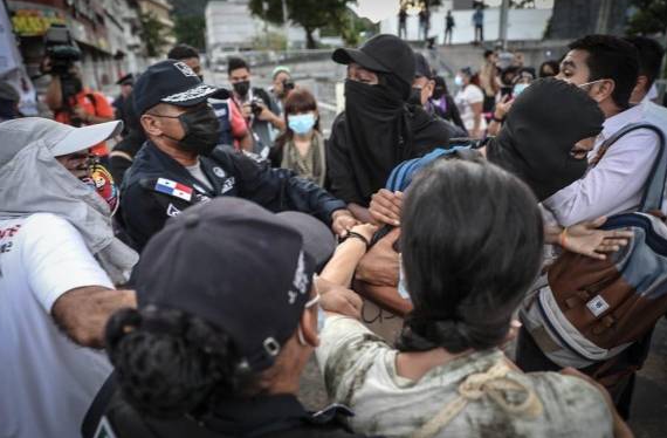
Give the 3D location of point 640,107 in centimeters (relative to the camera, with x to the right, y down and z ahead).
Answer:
(149, -54, 221)

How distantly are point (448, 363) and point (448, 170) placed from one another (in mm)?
427

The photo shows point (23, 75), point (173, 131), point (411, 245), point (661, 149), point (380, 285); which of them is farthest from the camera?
point (23, 75)

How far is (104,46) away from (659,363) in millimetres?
41011

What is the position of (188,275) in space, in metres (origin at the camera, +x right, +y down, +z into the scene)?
(-0.24, 0.10, 0.76)

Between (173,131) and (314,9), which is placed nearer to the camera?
(173,131)

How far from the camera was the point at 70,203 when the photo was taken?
1.62 meters

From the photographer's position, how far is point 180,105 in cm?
221

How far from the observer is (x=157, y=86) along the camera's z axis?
2.22 metres

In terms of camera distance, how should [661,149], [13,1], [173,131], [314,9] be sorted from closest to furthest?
[661,149], [173,131], [13,1], [314,9]

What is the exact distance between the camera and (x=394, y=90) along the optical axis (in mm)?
2574

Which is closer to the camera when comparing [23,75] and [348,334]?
[348,334]

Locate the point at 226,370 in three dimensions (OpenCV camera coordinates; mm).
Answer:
(-181, 257, 769)

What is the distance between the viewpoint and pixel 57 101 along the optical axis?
522cm

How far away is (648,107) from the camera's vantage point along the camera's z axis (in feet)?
8.12

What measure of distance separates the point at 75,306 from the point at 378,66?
1.92m

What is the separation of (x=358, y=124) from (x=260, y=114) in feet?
10.5

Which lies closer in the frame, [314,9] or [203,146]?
[203,146]

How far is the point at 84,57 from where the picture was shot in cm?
2781

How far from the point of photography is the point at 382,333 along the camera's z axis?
2.03 metres

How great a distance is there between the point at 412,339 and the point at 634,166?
1389mm

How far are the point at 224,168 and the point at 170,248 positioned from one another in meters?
1.72

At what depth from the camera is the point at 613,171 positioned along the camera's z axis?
6.13 feet
